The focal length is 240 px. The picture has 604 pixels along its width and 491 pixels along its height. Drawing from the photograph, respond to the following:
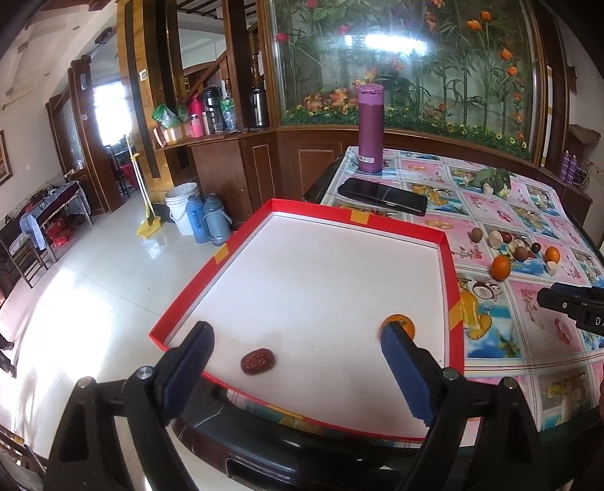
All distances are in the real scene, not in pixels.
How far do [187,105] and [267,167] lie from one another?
101.3cm

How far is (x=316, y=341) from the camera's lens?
0.651ft

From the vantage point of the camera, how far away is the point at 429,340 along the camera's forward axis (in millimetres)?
191

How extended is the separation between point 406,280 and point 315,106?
1.40m

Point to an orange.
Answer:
[402, 324]

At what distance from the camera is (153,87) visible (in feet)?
4.37

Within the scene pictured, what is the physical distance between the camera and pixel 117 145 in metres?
2.67

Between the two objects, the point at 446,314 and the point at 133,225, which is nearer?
the point at 446,314

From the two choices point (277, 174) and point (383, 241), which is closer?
point (383, 241)

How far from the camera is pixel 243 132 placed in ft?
4.63

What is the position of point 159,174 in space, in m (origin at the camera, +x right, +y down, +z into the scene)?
(-1.277, -0.655, 1.802)

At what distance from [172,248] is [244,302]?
1784mm

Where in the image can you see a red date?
(257, 360)

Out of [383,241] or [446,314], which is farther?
[383,241]

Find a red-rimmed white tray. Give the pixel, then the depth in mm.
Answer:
(451,271), 234 mm

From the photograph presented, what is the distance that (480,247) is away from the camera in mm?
303

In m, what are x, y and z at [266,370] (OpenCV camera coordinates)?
(-0.029, 0.103, 0.176)

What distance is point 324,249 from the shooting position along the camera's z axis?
30.2cm

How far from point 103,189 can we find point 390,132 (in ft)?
11.58

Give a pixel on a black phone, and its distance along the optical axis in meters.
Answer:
[382,195], 0.421 meters

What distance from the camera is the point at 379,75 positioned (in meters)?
1.08

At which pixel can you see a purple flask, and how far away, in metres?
[370,128], 0.501 metres
